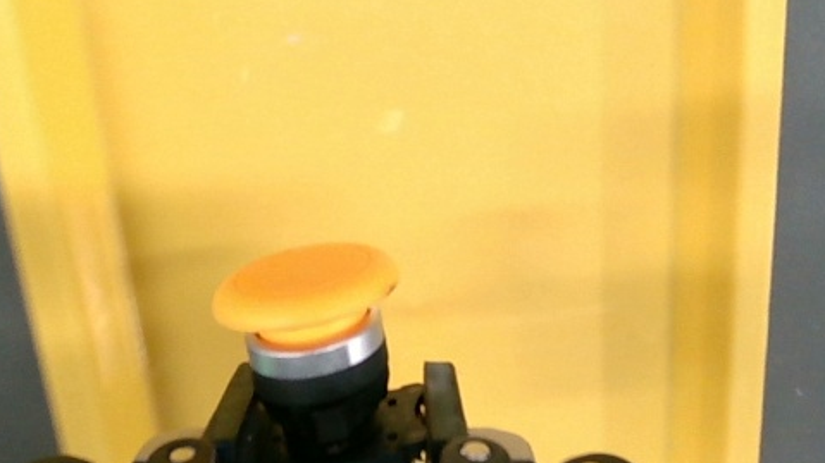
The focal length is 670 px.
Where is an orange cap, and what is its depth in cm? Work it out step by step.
Pixel: (307, 296)
Edges: (222, 323), (395, 269)
Span in the image = √((395 - 222)² + (323 - 269)²) = 181 px
Real span ≈ 3.8 cm
Depth = focal length × real span / span in the image = 670 × 3.8 / 181 = 14.1 cm
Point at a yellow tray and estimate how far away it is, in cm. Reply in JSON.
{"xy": [479, 50], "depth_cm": 24.8}
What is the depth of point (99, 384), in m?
0.236
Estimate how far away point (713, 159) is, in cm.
25.3
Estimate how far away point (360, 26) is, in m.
0.241
